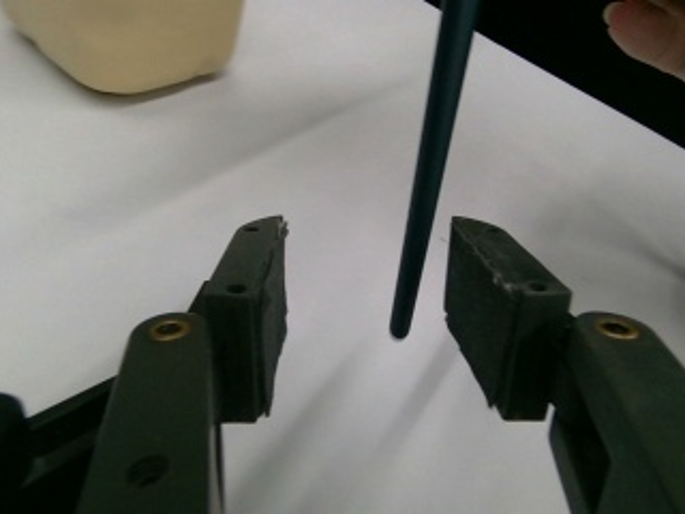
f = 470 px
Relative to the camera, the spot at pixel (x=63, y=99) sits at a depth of 19.2cm.
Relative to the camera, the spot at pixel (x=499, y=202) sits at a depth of 25.0cm.
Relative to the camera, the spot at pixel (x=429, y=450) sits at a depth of 14.4cm.
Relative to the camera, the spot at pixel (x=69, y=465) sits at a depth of 6.3cm.
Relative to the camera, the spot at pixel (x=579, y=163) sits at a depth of 31.5cm.
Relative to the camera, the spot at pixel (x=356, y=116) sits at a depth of 25.9cm.
